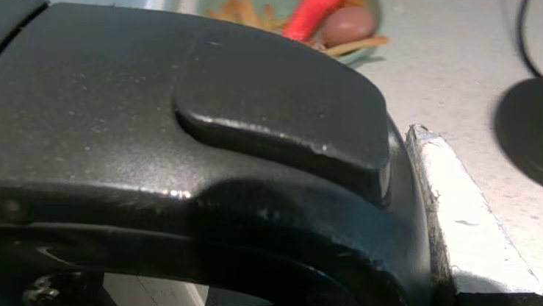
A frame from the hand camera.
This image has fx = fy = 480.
[INFO] depth reading for the surface at [467, 19]: 54.3 cm
[INFO] the surface at [470, 90] distance from lens: 46.8 cm
[INFO] the surface at [477, 137] farther than the surface at [530, 217] by: 5.9 cm
[INFO] the surface at [460, 273] observed depth: 8.1 cm
